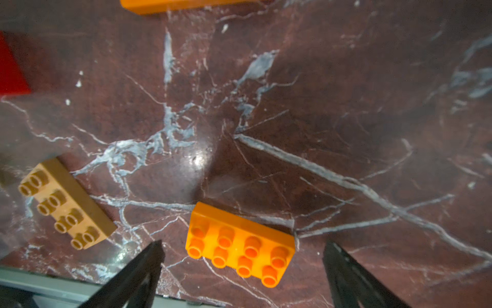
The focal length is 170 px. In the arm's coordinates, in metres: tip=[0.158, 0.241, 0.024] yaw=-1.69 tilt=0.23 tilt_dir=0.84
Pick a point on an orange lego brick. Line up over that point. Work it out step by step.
Orange lego brick: pixel (239, 244)
Where the gripper would land: (245, 239)
Error right in the picture: about -0.003 m
Error up in the picture: about -0.005 m
Picture right, in the arm's axes = (cos(yaw), sin(yaw)) = (cos(-1.69), sin(-1.69)) = (-0.119, -0.993)
Picture up, in the arm's axes = (-sin(yaw), cos(yaw)) = (0.993, -0.119)
Move = error right * picture right + error up * picture up = -0.003 * (-0.119, -0.993) + (-0.005) * (0.993, -0.119) = (-0.005, 0.004) m
Goal = tip + move = (0.158, 0.241) + (-0.005, 0.004) = (0.153, 0.245) m
Distance to move = sqrt((-0.005)^2 + 0.004^2) = 0.006 m
Already lined up (within 0.02 m)? 0.006 < 0.02, so yes
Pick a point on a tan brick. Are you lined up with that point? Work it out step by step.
Tan brick: pixel (67, 203)
Where the gripper would land: (245, 239)
Error right in the picture: about -0.127 m
Error up in the picture: about 0.007 m
Picture right, in the arm's axes = (cos(yaw), sin(yaw)) = (cos(-1.69), sin(-1.69)) = (-0.119, -0.993)
Picture up, in the arm's axes = (-sin(yaw), cos(yaw)) = (0.993, -0.119)
Move = error right * picture right + error up * picture up = -0.127 * (-0.119, -0.993) + 0.007 * (0.993, -0.119) = (0.022, 0.125) m
Goal = tip + move = (0.158, 0.241) + (0.022, 0.125) = (0.180, 0.366) m
Distance to move = sqrt(0.022^2 + 0.125^2) = 0.127 m
Lined up (within 0.02 m)? 0.127 >= 0.02, so no
